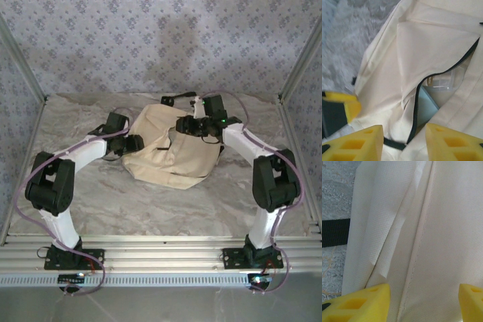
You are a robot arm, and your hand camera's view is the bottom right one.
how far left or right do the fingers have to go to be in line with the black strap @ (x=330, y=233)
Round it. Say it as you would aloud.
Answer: left: nine centimetres
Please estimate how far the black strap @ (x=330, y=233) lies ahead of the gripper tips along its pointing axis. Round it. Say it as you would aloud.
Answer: five centimetres
